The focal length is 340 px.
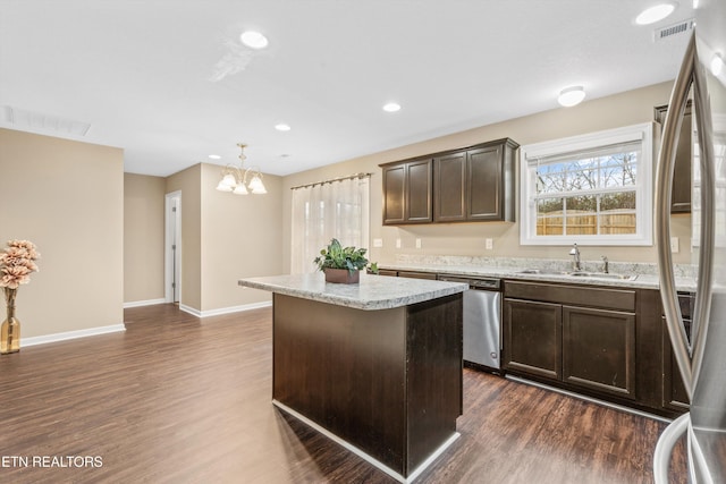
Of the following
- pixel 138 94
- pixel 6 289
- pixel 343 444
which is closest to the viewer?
pixel 343 444

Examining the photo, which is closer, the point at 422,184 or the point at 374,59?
the point at 374,59

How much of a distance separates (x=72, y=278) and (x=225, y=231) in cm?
207

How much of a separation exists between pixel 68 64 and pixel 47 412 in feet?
8.20

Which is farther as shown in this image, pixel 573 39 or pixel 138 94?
pixel 138 94

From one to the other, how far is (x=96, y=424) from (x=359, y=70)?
307cm

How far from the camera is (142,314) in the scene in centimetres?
562

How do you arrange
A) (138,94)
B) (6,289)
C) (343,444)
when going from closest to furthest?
(343,444)
(138,94)
(6,289)

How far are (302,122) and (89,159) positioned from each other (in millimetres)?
2934

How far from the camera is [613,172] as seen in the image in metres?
3.09

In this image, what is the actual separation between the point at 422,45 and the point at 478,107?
1.23 m

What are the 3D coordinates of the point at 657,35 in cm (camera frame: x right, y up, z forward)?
(185, 130, 216)

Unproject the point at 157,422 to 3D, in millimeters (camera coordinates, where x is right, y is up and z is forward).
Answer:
(-1380, -1209, 2305)

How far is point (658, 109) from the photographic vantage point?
252 cm

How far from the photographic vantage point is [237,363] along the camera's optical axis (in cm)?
341

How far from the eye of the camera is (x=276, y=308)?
2.58 metres

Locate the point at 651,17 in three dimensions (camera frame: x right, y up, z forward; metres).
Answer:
(1.67, 1.30, 1.99)

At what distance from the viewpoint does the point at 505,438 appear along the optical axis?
2135 mm

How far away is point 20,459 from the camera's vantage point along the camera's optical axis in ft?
6.28

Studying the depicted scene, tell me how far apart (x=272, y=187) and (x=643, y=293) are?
562 centimetres

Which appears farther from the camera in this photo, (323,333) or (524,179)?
(524,179)

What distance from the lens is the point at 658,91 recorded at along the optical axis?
278cm

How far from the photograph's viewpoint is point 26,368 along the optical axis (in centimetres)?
324
